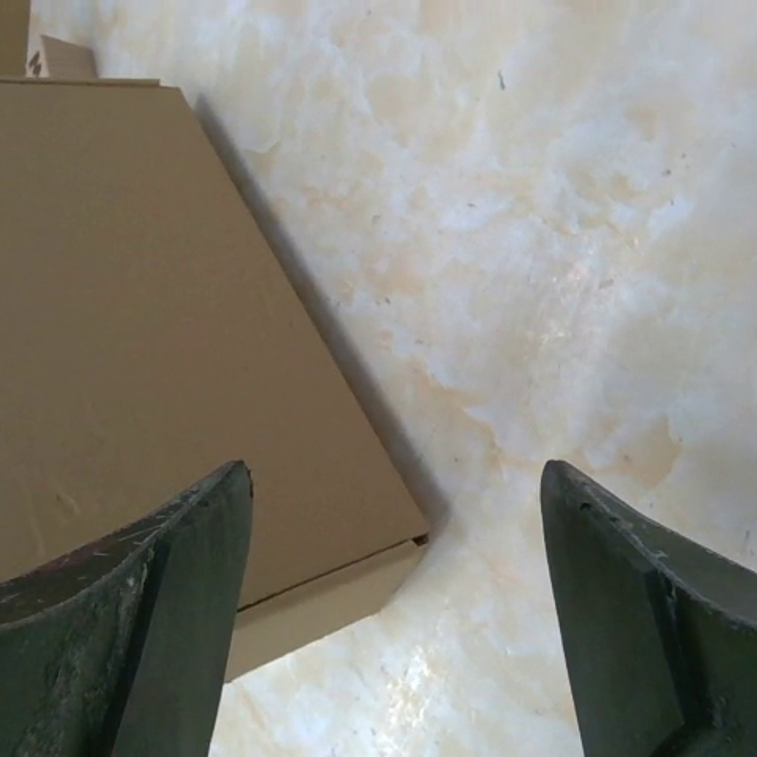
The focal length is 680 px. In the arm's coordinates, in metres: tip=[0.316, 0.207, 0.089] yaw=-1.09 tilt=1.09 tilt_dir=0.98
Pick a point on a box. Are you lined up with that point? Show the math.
Box: at (37, 343)
Going straight down, the gripper lands at: (571, 456)
Offset right in the picture ≈ -0.139 m
Offset up in the picture ≈ 0.035 m
Picture right, in the arm's axes = (cos(yaw), sin(yaw)) = (cos(-1.09), sin(-1.09)) = (0.462, -0.887)
Picture up, in the arm's axes = (-sin(yaw), cos(yaw)) = (0.887, 0.462)
Move = offset right × picture right + offset up × picture up = -0.139 × (0.462, -0.887) + 0.035 × (0.887, 0.462) = (-0.033, 0.139) m
Goal = tip + move = (0.316, 0.207) + (-0.033, 0.139) = (0.283, 0.346) m
Distance to move = √((-0.033)² + 0.139²) = 0.143 m
Lined up (within 0.02 m)? 0.143 ≥ 0.02, so no
